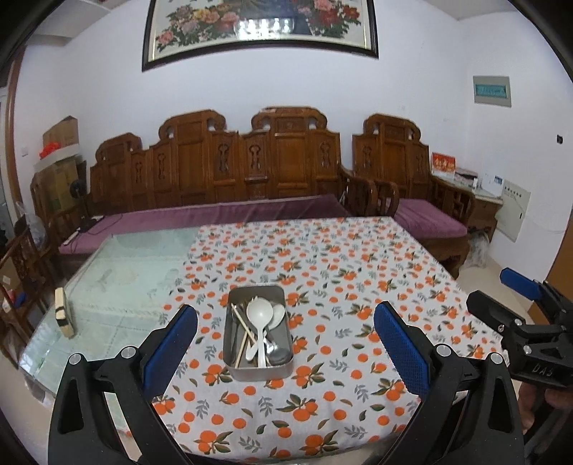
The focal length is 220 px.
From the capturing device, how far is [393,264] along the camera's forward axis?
0.635m

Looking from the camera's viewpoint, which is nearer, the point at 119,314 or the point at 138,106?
the point at 119,314

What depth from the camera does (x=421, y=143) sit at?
141.9 cm

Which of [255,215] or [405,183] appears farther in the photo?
[405,183]

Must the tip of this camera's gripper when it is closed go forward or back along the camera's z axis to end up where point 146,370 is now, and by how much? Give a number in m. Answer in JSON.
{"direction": "back", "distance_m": 0.072}

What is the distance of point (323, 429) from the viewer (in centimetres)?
25.2

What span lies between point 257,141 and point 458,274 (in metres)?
1.752

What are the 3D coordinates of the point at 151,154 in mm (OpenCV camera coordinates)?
(-1020, -671, 1342)

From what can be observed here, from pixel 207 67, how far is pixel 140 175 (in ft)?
3.143

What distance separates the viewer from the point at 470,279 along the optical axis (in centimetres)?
124.6

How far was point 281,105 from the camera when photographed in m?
1.320

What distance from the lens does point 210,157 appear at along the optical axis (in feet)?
4.575

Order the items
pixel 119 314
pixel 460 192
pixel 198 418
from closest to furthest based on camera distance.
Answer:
pixel 198 418 < pixel 119 314 < pixel 460 192

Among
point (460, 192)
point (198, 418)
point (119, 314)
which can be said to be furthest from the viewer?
point (460, 192)

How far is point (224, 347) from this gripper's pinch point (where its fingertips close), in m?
0.285

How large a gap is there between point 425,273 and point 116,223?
70.93 inches

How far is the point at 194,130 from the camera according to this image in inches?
51.90

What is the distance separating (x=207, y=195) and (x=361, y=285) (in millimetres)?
1259

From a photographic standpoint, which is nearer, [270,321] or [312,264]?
[270,321]

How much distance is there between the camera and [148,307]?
1.592ft

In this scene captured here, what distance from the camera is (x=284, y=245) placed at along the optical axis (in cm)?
74.3

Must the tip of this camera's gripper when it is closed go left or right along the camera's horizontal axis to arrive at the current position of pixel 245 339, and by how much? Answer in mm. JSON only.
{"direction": "left", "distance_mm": 81}

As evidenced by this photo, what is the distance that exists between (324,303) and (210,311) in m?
0.274

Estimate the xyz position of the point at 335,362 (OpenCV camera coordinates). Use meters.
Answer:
(0.093, 0.228, 0.369)

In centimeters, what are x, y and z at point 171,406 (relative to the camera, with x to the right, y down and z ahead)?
(-20.3, 28.9, 26.9)

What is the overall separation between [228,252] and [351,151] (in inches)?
49.39

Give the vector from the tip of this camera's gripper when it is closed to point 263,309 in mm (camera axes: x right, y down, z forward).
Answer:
(-47, 105, 319)
